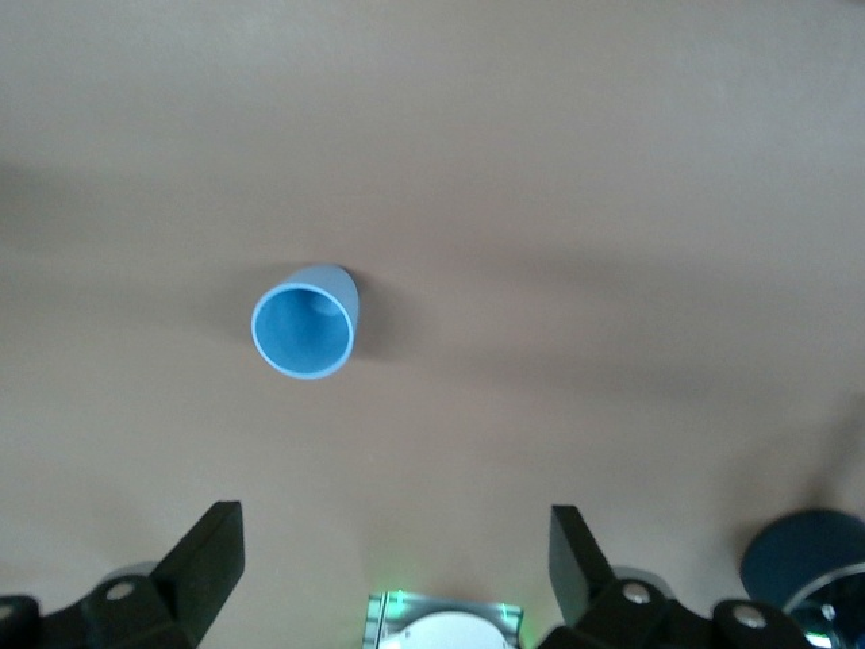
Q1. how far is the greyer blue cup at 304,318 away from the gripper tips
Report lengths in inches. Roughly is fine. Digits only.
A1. 14

